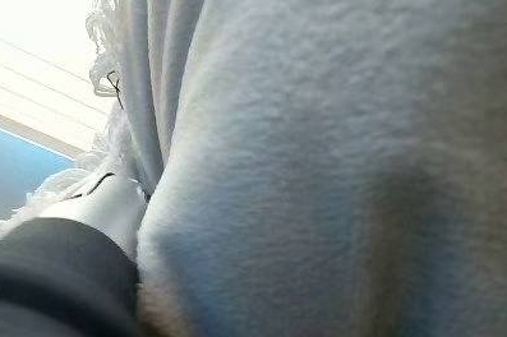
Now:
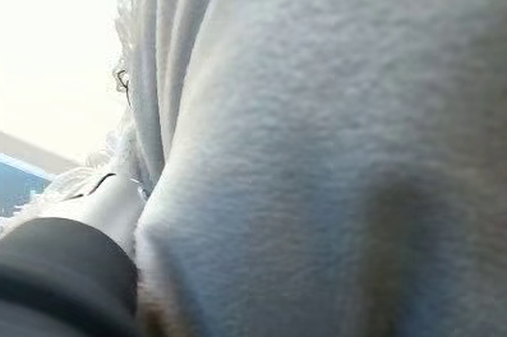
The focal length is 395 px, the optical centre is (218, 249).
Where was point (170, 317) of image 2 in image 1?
moved
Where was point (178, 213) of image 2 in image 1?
moved
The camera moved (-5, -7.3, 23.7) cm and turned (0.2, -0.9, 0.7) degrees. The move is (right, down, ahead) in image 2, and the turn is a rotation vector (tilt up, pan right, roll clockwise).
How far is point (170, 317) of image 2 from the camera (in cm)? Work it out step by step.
Same point in image 1: it moved, so can't triangulate
Estimated depth ≈ 7.7 cm
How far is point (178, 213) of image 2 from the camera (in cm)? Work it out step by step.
Same point in image 1: it moved, so can't triangulate
Estimated depth ≈ 7.0 cm
